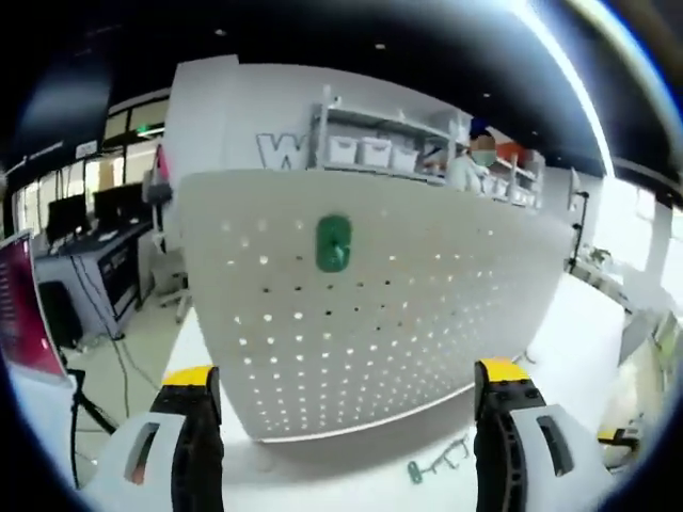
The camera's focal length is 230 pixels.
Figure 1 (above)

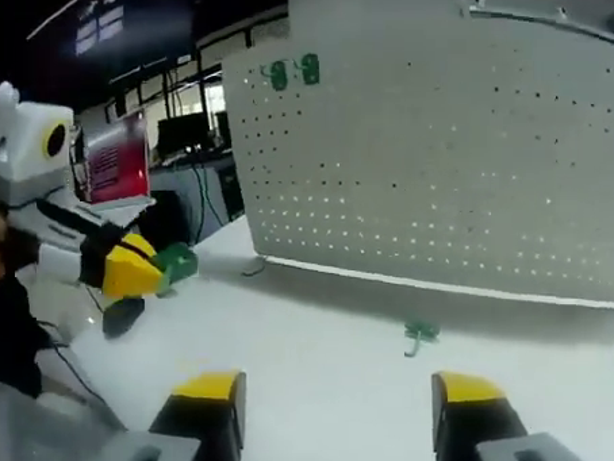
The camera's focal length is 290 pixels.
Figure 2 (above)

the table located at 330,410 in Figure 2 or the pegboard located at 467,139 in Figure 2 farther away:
the pegboard
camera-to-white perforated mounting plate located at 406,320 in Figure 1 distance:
227 mm
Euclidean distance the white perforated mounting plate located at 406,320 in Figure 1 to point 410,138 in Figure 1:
2971 mm
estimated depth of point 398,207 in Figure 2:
366 mm
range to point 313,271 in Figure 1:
174 mm
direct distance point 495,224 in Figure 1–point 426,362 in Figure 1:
199 mm
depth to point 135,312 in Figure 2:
420 mm
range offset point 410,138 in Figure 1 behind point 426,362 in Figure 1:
2283 mm
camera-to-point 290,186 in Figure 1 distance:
145 mm
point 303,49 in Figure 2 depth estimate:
331 mm
